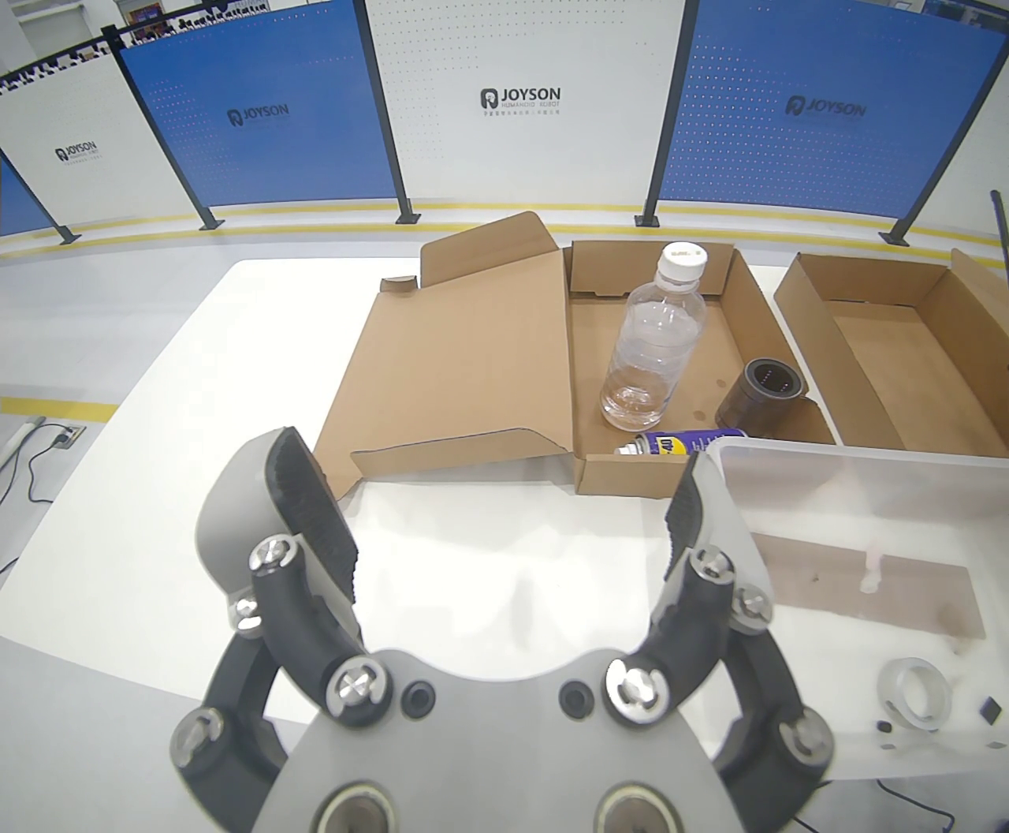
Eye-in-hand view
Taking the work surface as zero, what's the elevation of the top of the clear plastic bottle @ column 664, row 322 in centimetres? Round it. 19
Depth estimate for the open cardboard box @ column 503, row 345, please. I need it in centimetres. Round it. 41
